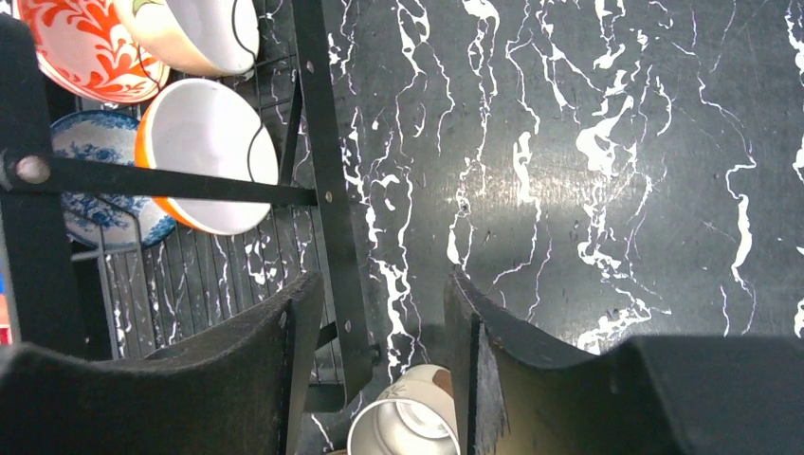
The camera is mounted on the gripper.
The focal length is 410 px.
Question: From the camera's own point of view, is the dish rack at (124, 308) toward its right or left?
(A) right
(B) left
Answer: B

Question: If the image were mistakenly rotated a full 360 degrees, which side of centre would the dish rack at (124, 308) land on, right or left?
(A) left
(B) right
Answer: A

